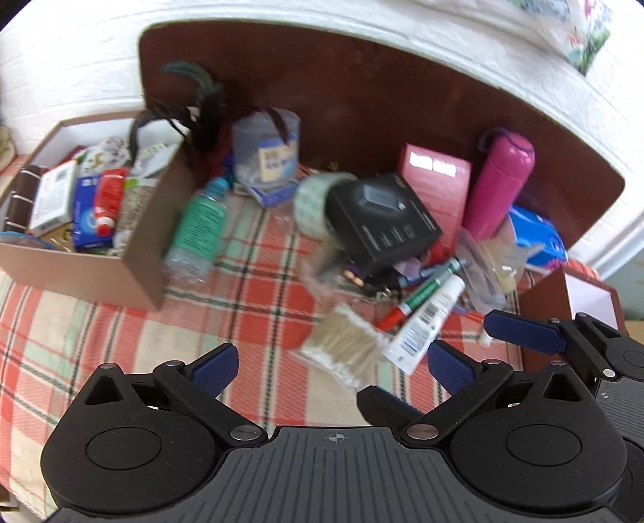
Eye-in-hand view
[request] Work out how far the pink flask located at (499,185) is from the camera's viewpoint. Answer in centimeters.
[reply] 36.3 cm
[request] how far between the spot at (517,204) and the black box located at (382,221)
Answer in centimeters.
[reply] 31.5 cm
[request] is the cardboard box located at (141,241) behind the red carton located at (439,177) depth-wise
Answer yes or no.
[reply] no
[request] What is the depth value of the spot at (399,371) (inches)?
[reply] 13.6 in
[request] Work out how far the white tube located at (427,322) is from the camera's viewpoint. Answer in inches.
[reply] 14.0 in
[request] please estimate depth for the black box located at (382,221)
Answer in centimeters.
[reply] 32.1 cm
